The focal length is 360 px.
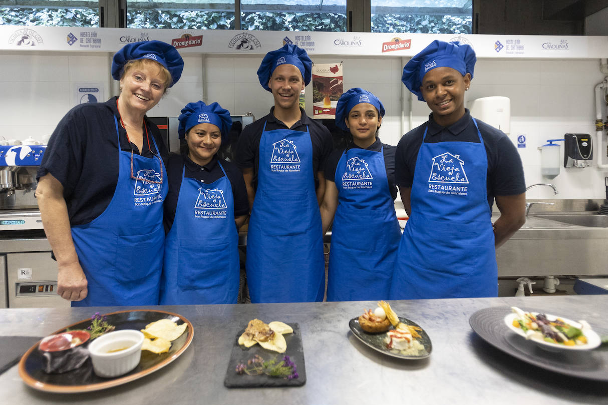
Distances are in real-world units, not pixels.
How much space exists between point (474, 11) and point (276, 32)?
231cm

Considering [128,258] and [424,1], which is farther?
[424,1]

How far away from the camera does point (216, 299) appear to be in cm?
184

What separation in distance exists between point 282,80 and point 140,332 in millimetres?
1604

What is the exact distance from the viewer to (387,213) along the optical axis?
2.02 metres

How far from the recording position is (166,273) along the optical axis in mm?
1773

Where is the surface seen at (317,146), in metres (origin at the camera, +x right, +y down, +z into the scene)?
(0.09, -0.34, 2.18)

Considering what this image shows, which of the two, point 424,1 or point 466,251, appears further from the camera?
point 424,1

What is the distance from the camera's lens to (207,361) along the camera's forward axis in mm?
828

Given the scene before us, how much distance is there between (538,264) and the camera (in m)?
2.66

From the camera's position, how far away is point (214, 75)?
336cm

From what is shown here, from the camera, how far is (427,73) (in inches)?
60.7

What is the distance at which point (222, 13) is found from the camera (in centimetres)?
369

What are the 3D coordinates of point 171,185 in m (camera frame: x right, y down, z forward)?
(-0.67, -0.09, 1.86)

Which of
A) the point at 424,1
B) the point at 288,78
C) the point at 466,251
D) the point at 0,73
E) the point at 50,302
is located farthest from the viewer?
the point at 424,1

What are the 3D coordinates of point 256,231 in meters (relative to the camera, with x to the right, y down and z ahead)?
(-0.28, 0.17, 2.12)

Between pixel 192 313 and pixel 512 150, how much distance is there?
144 centimetres

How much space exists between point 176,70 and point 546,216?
348 centimetres

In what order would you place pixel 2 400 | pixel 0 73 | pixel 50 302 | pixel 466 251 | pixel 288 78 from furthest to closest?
1. pixel 0 73
2. pixel 50 302
3. pixel 288 78
4. pixel 466 251
5. pixel 2 400

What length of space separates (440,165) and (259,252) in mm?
1108

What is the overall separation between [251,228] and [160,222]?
598 mm

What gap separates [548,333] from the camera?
788mm

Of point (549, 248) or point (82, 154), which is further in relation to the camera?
point (549, 248)
